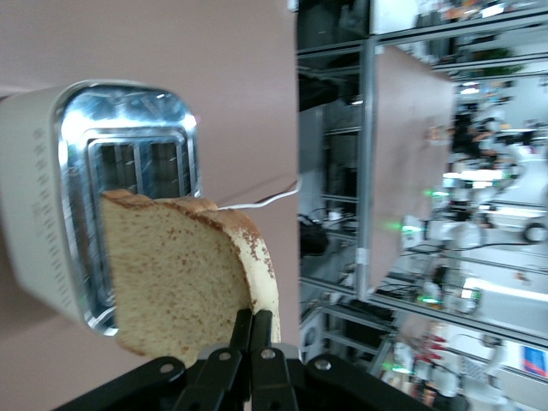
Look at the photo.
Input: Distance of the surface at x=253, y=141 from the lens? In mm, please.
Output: 748 millimeters.
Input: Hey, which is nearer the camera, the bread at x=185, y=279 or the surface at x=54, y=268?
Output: The bread at x=185, y=279.
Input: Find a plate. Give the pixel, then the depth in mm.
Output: Plate not visible.
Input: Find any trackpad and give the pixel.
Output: Can't see any trackpad.
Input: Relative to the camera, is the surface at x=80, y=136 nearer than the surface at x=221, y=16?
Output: Yep.
